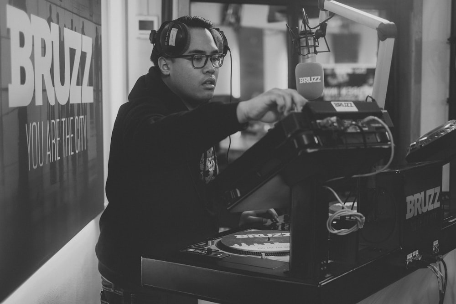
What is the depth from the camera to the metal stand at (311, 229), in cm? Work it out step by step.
Opposite edges: (310, 180), (308, 278)
Actual span across the view ≈ 19.5 cm
Apparent span = sqrt((310 - 308)^2 + (278 - 180)^2) = 98 px
Focal length ≈ 510 px
Distance from the camera = focal length * actual span / apparent span = 510 * 19.5 / 98 = 101.5 cm
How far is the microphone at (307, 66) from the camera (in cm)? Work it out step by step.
Opposite edges: (307, 33), (310, 100)
Actual span across the view ≈ 16.7 cm
Apparent span = sqrt((310 - 307)^2 + (100 - 33)^2) = 67 px
Distance from the camera = focal length * actual span / apparent span = 510 * 16.7 / 67 = 127.1 cm
